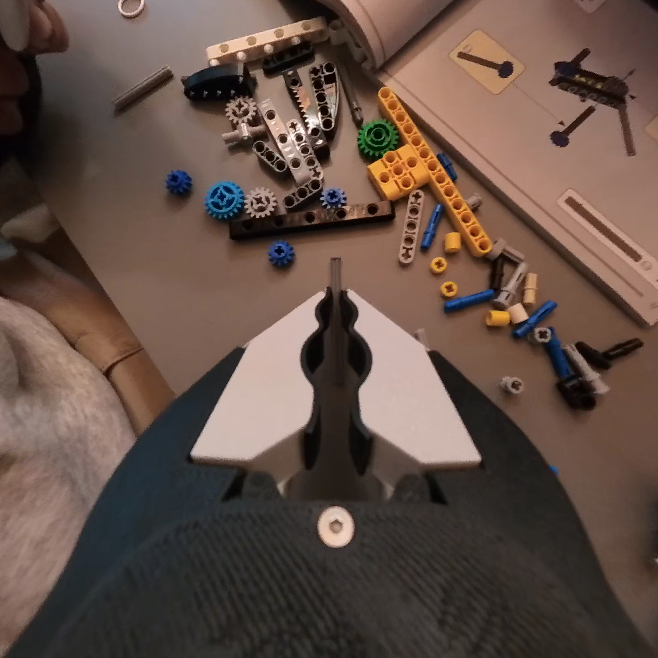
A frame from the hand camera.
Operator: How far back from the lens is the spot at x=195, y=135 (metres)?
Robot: It's 0.172 metres away.
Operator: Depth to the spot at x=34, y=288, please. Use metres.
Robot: About 0.210 metres.
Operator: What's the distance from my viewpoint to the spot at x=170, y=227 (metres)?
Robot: About 0.169 metres.
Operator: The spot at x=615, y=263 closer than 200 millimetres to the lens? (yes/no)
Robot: Yes
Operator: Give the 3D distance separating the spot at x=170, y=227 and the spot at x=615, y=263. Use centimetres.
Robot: Approximately 22.8 centimetres.
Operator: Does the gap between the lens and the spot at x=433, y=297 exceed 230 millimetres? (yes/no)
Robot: No
